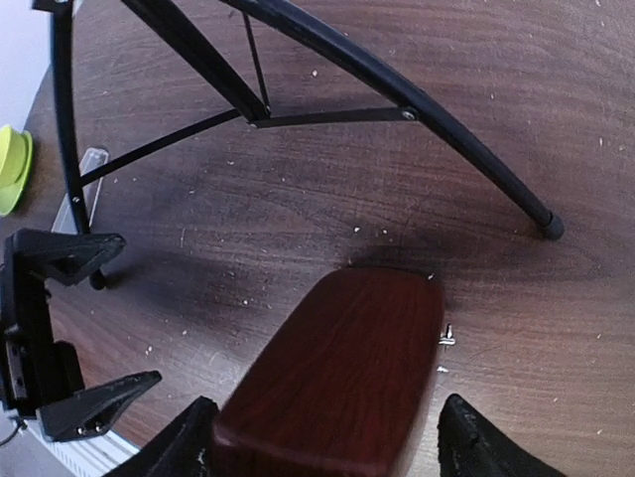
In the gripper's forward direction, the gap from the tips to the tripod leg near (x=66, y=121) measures 10.0 centimeters.
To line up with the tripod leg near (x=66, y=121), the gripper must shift left.
